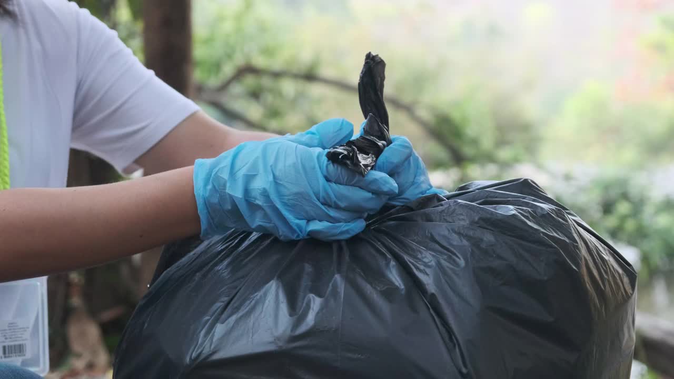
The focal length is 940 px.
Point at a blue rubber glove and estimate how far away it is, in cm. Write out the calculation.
Location: (289, 187)
Edges: (194, 189), (396, 185)
Apparent size = √((396 - 194)² + (189 - 185)²) = 202 px
True size ≈ 18.0 cm
Depth = focal length × true size / apparent size = 940 × 18.0 / 202 = 83.8 cm
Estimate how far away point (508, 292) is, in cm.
78.1
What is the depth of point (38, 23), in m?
1.029
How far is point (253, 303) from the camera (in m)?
0.785
